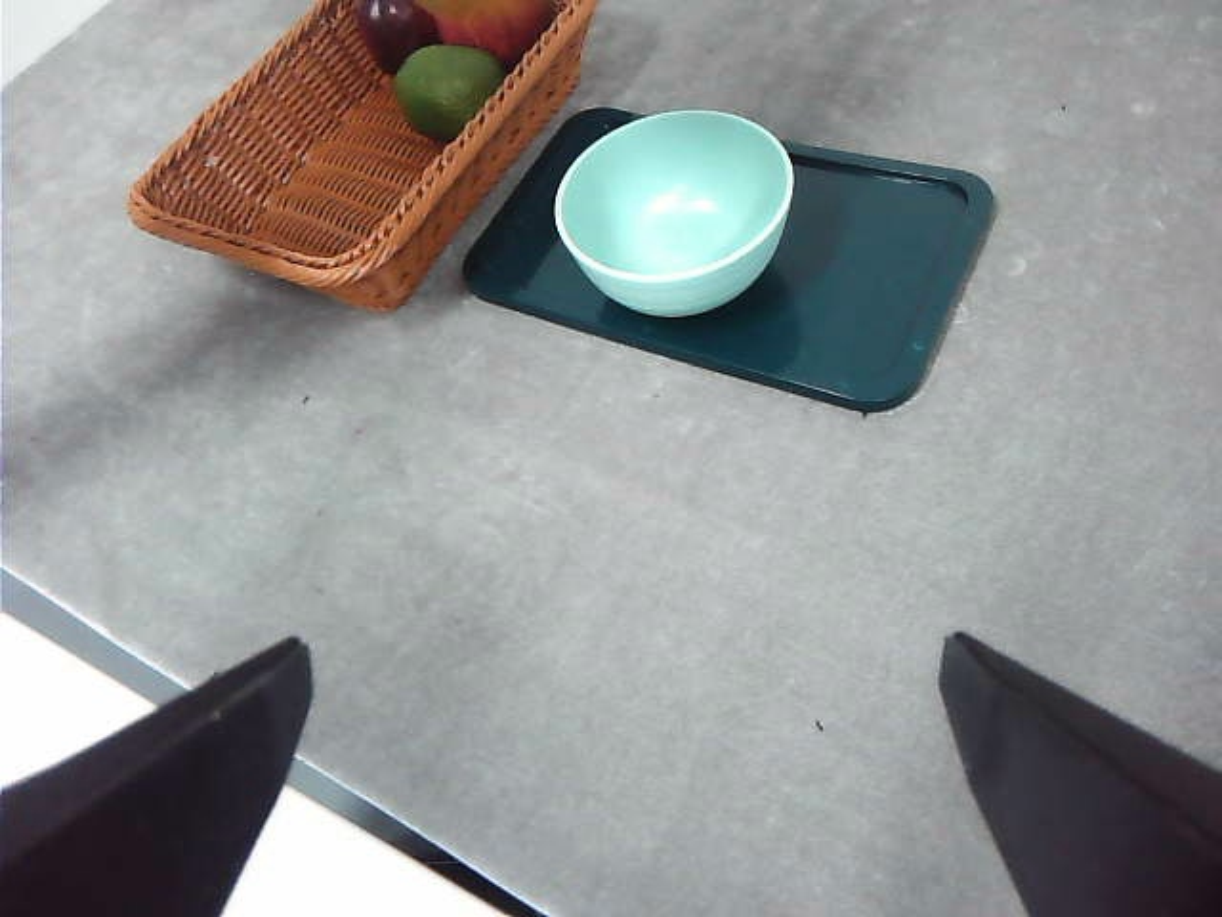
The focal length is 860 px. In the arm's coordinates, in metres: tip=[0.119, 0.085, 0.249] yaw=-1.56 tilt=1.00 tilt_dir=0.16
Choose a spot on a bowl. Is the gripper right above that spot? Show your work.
Bowl: pixel (671, 209)
Going straight down, the gripper lands at: (774, 909)
Gap right in the image ≈ -0.020 m
Gap up in the image ≈ 0.340 m
Image right, in the arm's axes = (cos(yaw), sin(yaw)) = (cos(-1.56), sin(-1.56)) = (0.011, -1.000)
Image up, in the arm's axes = (-sin(yaw), cos(yaw)) = (1.000, 0.011)
Move = gap right × image right + gap up × image up = -0.020 × (0.011, -1.000) + 0.340 × (1.000, 0.011) = (0.340, 0.024) m
Target = tip + move = (0.119, 0.085) + (0.340, 0.024) = (0.459, 0.109) m
Distance to move = √(0.340² + 0.024²) = 0.341 m
Lined up (within 0.02 m)? 0.341 ≥ 0.02, so no
